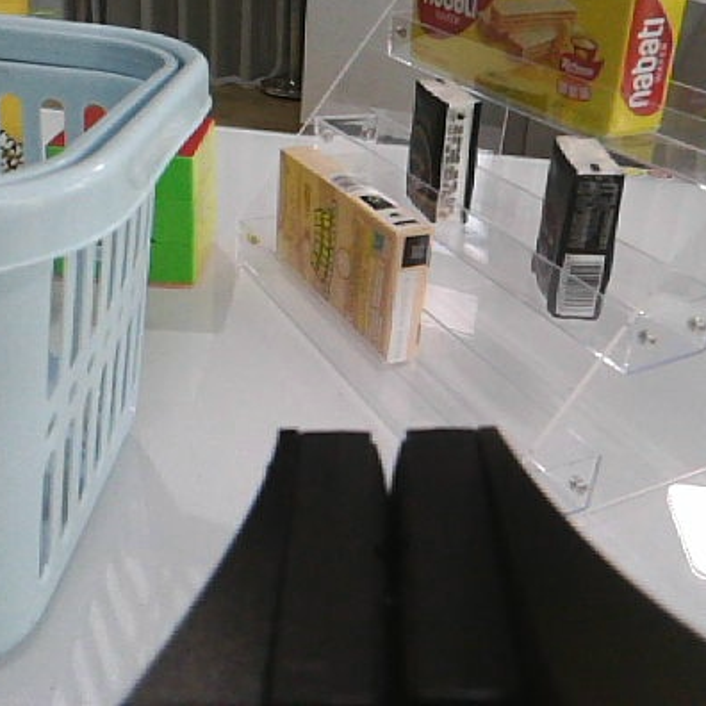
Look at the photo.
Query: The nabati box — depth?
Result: Approx. 47.2 centimeters.
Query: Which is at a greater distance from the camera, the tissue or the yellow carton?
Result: The yellow carton.
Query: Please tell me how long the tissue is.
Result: Approx. 8.4 centimeters.
